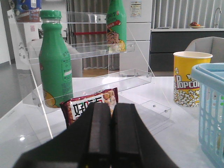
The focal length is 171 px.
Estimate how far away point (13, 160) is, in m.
0.37
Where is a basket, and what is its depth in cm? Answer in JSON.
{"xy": [211, 105], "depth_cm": 33.6}
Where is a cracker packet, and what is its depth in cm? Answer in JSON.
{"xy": [80, 107], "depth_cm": 35.9}
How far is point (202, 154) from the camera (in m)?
0.38
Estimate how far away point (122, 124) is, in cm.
8.5
